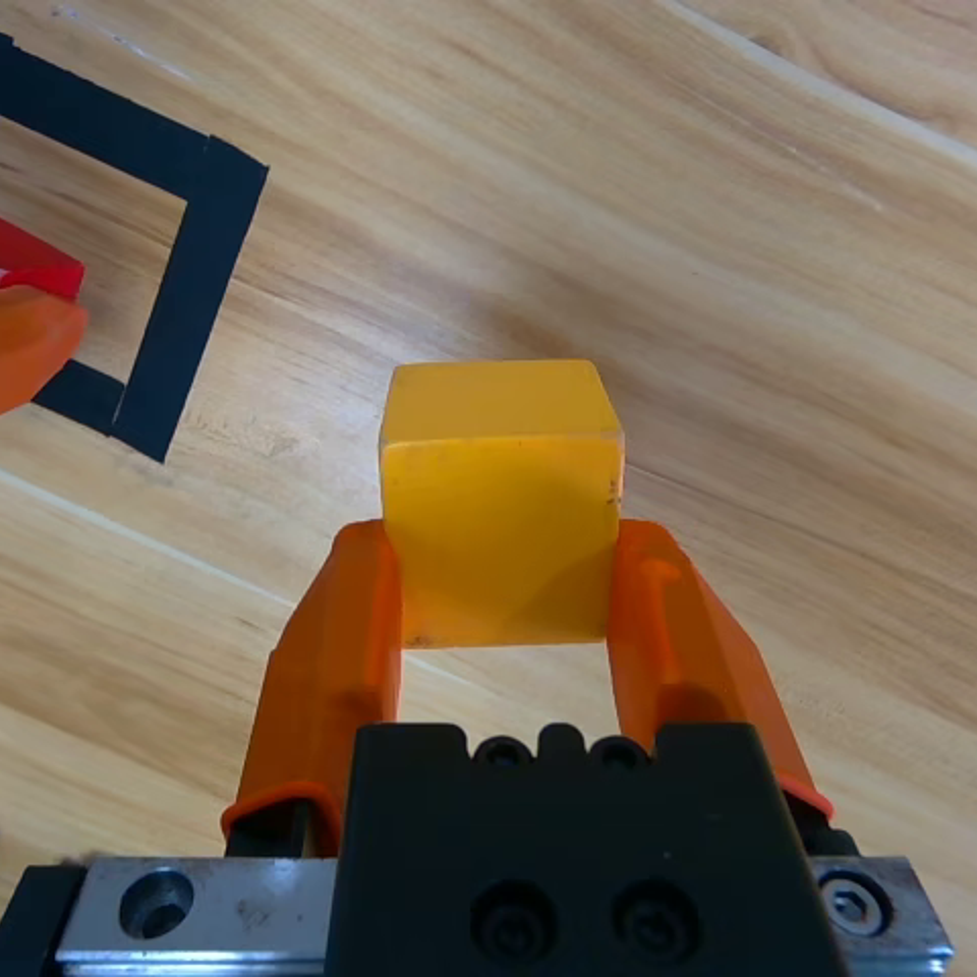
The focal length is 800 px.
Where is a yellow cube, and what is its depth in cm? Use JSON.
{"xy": [499, 452], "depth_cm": 12.6}
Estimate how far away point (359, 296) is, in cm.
24.8
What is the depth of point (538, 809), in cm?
7.4
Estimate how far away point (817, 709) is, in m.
0.280
